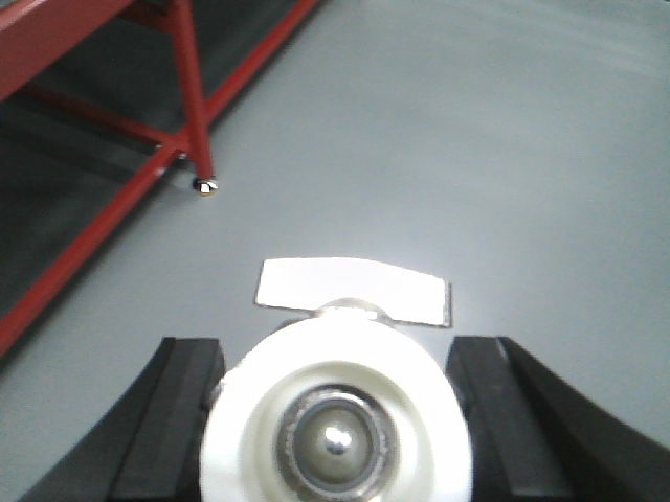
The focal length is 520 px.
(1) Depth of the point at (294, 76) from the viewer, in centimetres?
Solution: 194.5
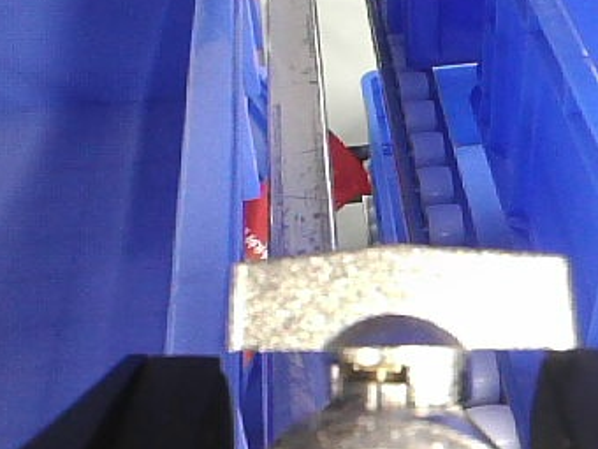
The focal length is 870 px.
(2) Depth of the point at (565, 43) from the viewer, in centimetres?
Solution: 35.4
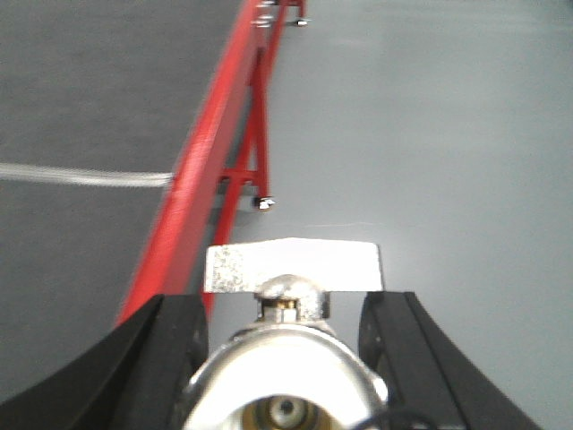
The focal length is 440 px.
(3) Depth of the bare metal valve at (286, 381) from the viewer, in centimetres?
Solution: 9.1
